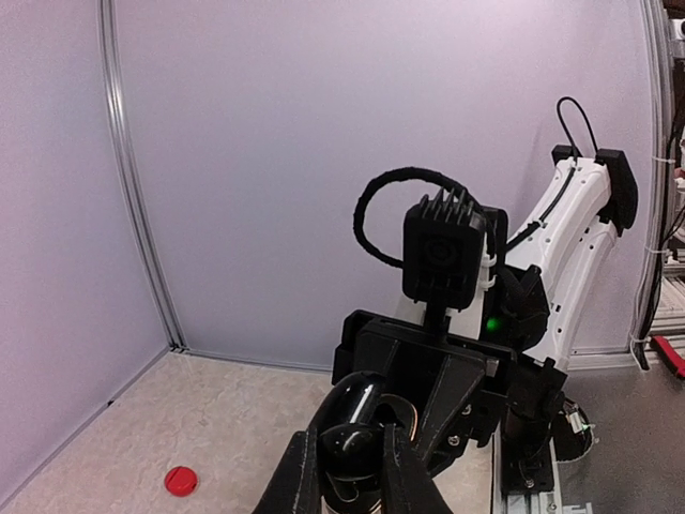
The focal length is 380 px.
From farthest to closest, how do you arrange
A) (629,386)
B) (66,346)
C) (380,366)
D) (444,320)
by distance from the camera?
1. (66,346)
2. (629,386)
3. (444,320)
4. (380,366)

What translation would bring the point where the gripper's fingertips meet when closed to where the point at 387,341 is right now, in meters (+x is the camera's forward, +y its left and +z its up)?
(0.092, -0.021, 0.009)

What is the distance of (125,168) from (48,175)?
197 millimetres

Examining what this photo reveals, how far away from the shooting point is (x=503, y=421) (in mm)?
477

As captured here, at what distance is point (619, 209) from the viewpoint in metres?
0.36

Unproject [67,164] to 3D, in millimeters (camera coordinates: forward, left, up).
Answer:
(591, 541, 183)

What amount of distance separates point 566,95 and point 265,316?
69.6 cm

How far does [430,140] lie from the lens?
56.2 cm

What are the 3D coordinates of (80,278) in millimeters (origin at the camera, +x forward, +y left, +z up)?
(630, 525, -42)

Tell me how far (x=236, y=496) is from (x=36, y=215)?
0.58 metres

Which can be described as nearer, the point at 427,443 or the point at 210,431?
the point at 427,443

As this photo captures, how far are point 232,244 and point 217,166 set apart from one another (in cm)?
15.9

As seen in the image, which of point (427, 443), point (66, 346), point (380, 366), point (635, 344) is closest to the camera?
point (427, 443)

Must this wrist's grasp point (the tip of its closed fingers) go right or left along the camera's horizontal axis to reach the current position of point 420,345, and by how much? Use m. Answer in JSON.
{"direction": "right", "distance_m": 0.037}

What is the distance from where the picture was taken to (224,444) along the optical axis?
52.9 cm

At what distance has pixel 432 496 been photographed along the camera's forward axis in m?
0.06

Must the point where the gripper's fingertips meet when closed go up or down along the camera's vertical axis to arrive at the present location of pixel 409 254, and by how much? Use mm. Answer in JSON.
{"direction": "up", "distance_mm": 52}

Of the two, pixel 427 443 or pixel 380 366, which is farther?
pixel 380 366

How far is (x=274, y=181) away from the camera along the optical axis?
0.66 meters

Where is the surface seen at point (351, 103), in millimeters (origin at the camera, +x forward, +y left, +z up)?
(575, -13, 248)

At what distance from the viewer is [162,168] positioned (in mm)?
724

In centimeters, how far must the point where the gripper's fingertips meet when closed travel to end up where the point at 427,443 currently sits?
5.7

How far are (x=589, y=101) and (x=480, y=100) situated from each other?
7.03 inches

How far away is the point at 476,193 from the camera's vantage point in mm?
570

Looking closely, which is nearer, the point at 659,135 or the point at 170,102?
the point at 659,135

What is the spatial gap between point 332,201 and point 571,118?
42.1 centimetres

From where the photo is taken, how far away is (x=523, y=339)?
29.4 centimetres
